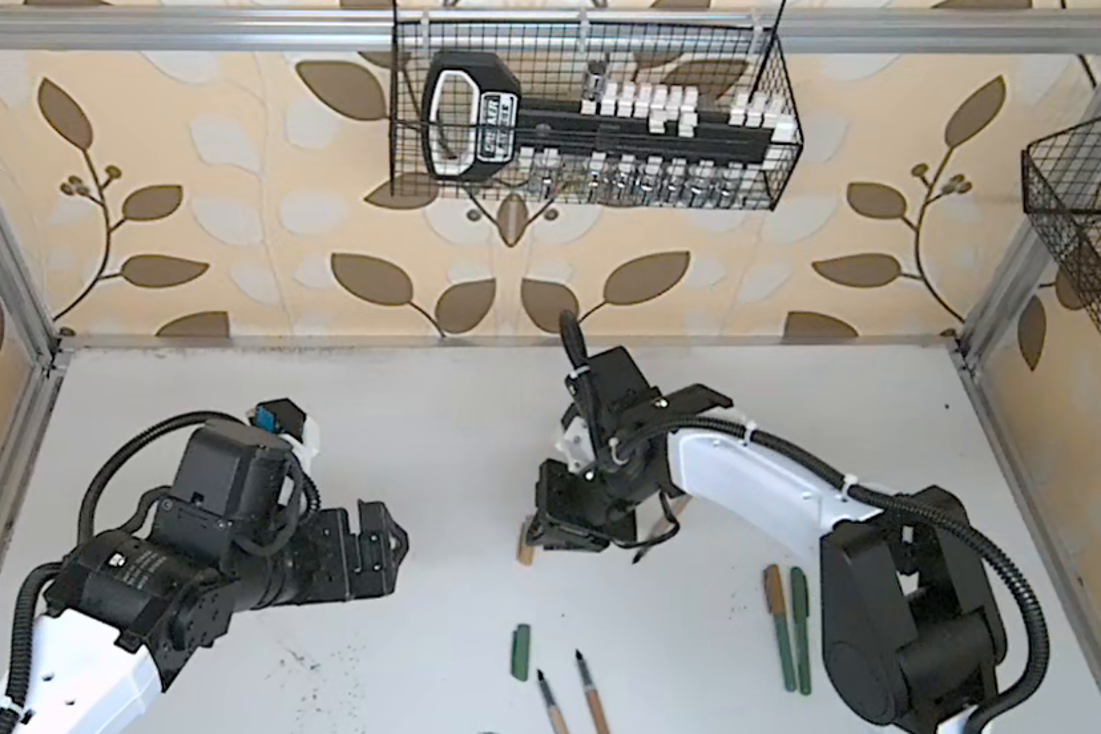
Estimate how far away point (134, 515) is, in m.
0.59
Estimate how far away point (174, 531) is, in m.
0.58
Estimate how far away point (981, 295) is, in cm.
120.7
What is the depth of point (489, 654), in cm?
96.2
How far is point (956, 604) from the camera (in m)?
0.60
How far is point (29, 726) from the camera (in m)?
0.47
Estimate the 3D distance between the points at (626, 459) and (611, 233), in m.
0.46
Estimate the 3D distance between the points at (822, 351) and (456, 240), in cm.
48.4
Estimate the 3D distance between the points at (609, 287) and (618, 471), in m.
0.49
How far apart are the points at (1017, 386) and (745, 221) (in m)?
0.41
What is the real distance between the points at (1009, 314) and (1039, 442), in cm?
16.3
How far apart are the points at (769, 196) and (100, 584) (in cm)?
69.9
